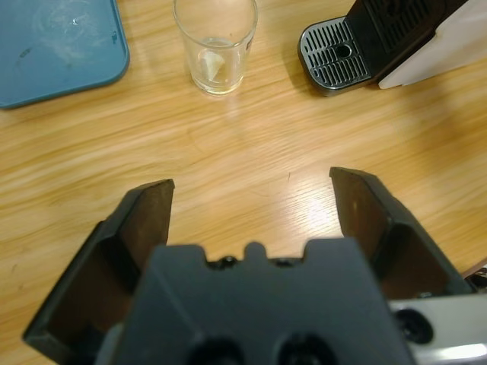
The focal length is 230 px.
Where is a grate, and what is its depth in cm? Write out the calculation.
Pixel: (333, 60)
Opposite edges: (318, 24), (345, 86)
Size in the image = √((345 - 318)² + (86 - 24)²) = 68 px
Actual size ≈ 8.1 cm
Depth = focal length × actual size / size in the image = 230 × 8.1 / 68 = 27.4 cm
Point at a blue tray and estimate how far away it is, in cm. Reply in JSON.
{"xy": [63, 47], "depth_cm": 24.9}
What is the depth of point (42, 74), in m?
0.24
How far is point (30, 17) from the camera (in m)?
0.25
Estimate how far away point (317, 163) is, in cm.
28.3
